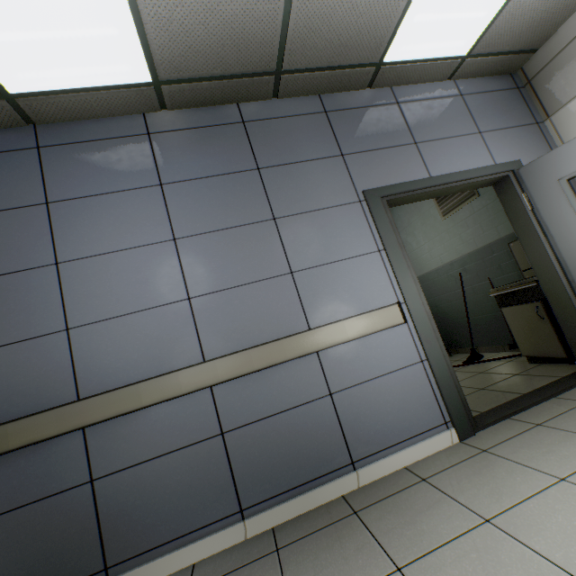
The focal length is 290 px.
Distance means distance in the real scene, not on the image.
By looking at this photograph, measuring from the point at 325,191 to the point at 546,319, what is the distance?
2.76 metres

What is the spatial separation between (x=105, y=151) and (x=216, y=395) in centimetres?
211

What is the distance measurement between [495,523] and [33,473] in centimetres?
256

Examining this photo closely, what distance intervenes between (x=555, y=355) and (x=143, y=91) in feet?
15.4

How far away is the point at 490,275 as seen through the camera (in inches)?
171

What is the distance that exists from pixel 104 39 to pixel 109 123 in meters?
0.64

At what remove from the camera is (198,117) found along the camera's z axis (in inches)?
99.8

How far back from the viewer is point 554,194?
2.69 meters

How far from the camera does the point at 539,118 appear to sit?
3273mm

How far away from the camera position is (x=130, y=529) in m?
1.76

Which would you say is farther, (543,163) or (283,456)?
(543,163)

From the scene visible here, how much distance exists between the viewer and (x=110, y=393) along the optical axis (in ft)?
6.12

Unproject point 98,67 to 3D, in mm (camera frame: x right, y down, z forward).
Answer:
(-1323, -1543, 2012)

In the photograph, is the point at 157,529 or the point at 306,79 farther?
the point at 306,79

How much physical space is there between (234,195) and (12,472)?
2.34 m

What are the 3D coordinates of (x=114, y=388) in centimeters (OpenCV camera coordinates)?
(-116, 67, 193)

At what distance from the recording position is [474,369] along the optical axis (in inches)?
157

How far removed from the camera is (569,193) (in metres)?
2.60

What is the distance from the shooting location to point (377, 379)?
2240mm

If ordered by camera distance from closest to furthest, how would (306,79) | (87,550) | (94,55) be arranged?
(87,550) → (94,55) → (306,79)

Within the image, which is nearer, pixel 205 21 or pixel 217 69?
pixel 205 21

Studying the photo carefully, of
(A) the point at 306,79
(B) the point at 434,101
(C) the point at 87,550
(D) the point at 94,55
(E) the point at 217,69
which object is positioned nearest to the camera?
(C) the point at 87,550

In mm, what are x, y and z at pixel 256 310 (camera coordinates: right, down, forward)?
(-245, 176, 2211)
